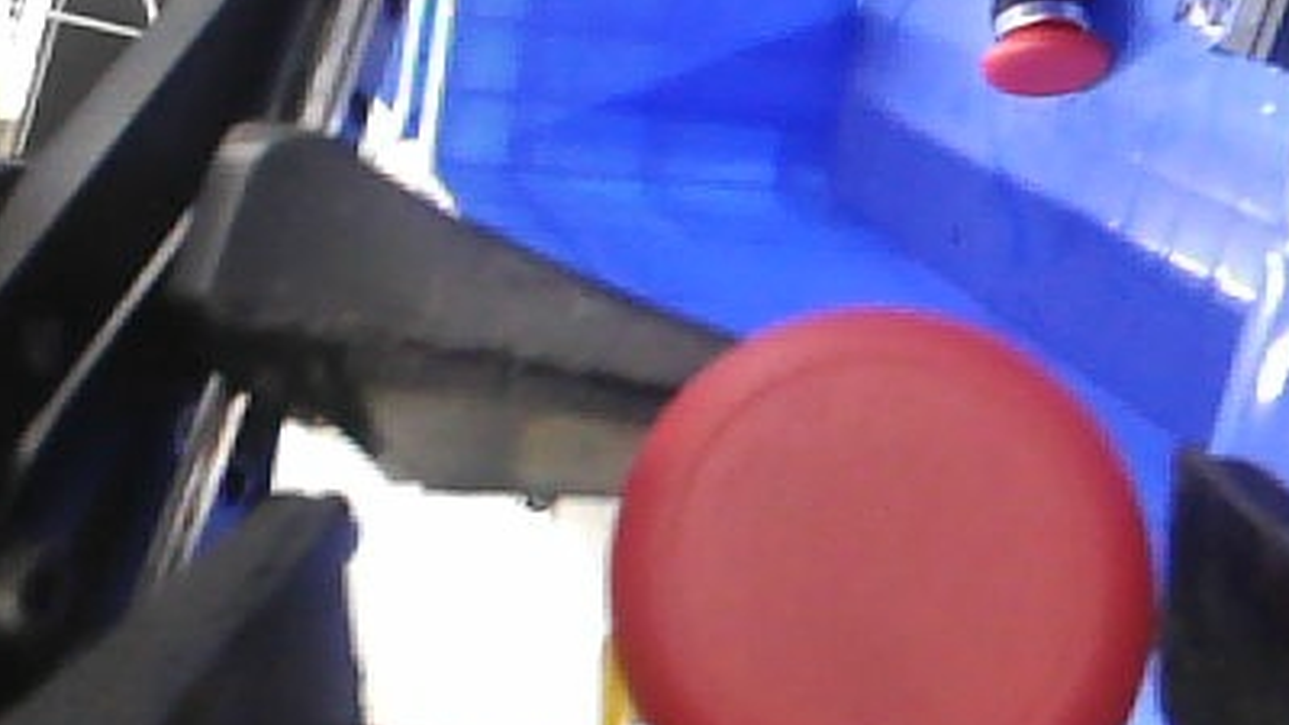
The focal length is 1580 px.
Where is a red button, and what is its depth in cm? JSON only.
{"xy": [881, 552], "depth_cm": 9.9}
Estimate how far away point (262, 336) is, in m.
0.15
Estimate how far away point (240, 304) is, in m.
0.15
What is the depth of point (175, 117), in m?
0.17
